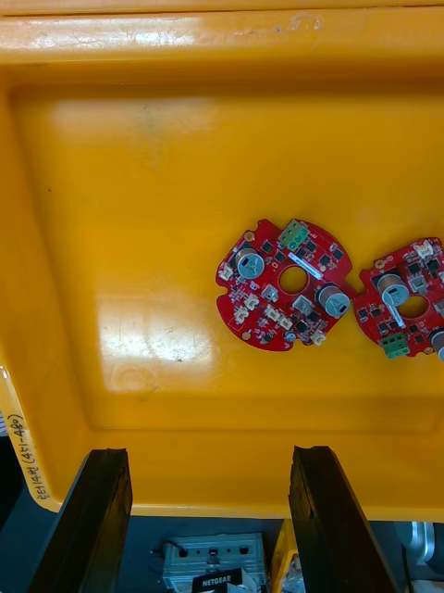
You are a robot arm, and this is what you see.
farther-by the spot at pixel (351,389) vs the spot at pixel (288,125):
8.7 centimetres.
farther-by the spot at pixel (34,258) vs the spot at pixel (236,104):
3.4 centimetres.
farther-by the spot at pixel (76,283) vs the spot at pixel (44,85):
6.5 centimetres.
camera-to-spot at pixel (313,192) distance:
22.2 centimetres.
line length the spot at pixel (76,283) to the spot at pixel (313,192):
17.2 centimetres.
d(the spot at pixel (44,85), the spot at pixel (34,258)):
10.3 centimetres.
